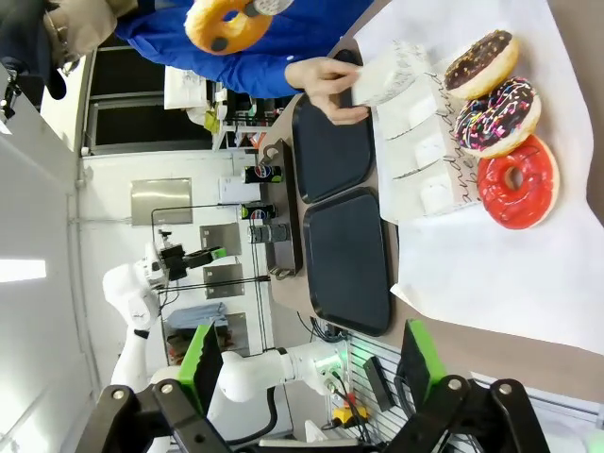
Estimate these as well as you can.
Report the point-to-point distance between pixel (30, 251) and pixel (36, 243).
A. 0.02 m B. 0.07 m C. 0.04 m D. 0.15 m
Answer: D
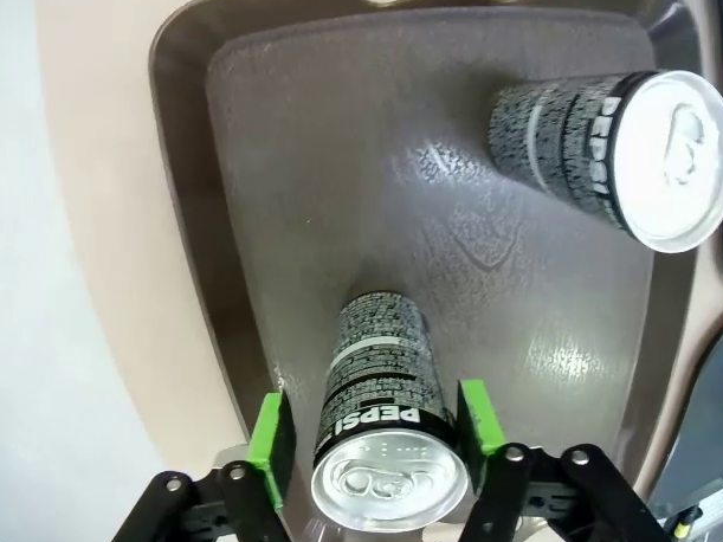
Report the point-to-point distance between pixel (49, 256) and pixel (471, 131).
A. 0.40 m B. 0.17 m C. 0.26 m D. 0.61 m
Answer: C
